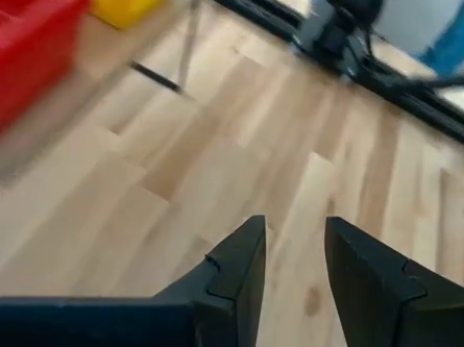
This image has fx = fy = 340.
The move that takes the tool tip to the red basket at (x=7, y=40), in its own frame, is 14.1 cm left, 6.1 cm up and 8.2 cm forward.
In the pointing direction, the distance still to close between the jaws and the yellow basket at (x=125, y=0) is 20.2 cm.
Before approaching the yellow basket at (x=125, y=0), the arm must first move 12.7 cm left and 9.5 cm up.
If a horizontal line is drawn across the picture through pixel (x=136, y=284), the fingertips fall above it.
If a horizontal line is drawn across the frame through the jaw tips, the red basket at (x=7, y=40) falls above it.
